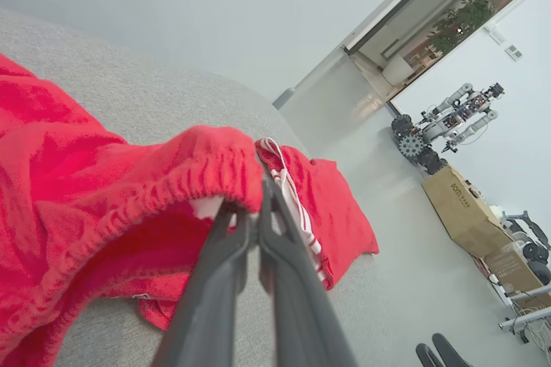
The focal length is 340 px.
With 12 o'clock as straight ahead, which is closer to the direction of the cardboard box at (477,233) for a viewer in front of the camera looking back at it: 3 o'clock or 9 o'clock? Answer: 9 o'clock
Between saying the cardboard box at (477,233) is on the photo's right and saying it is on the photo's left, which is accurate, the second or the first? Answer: the first
